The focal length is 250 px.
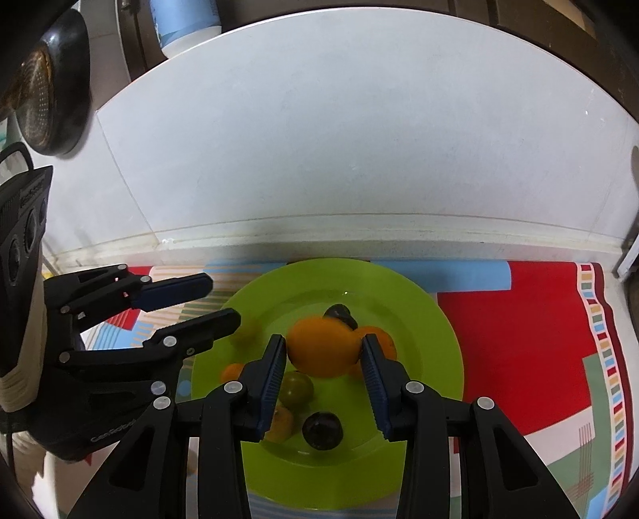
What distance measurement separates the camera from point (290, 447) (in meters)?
0.145

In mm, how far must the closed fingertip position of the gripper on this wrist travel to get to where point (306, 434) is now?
70

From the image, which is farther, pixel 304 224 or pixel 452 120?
pixel 304 224

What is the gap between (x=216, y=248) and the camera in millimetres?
257

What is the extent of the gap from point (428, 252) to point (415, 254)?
0.013 metres

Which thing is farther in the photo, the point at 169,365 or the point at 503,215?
the point at 503,215

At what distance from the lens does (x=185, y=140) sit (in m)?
0.175

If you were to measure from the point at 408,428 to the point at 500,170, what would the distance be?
21.8cm

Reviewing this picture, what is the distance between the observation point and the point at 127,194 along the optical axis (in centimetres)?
21.9

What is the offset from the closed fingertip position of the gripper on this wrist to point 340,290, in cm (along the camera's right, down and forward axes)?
(1.5, -2.1, 9.9)

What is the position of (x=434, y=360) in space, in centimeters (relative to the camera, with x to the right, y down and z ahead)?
(8.5, 6.5, 16.7)

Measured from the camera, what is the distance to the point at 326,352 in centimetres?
10.3

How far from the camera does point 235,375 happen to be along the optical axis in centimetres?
16.0

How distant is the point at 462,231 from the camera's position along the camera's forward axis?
21.3 centimetres

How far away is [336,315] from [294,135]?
0.147 meters

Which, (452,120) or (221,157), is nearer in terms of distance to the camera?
(452,120)

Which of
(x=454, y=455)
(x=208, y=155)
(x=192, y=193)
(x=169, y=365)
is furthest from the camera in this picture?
(x=192, y=193)

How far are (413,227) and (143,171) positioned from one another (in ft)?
0.956

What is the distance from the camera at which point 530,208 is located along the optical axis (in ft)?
0.597

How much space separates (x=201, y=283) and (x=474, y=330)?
228 millimetres

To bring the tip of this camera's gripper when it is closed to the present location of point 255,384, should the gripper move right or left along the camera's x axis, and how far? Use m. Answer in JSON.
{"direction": "left", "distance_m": 0.026}

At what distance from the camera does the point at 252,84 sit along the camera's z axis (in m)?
0.139

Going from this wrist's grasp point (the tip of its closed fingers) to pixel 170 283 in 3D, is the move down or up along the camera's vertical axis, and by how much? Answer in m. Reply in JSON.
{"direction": "up", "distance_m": 0.031}

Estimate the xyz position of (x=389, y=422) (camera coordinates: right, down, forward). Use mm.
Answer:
(21, 46, 65)

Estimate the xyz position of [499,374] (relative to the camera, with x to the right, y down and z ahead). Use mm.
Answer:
(150, 86, 158)

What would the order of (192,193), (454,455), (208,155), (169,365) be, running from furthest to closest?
(192,193)
(208,155)
(454,455)
(169,365)

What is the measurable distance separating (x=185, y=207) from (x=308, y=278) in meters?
0.159
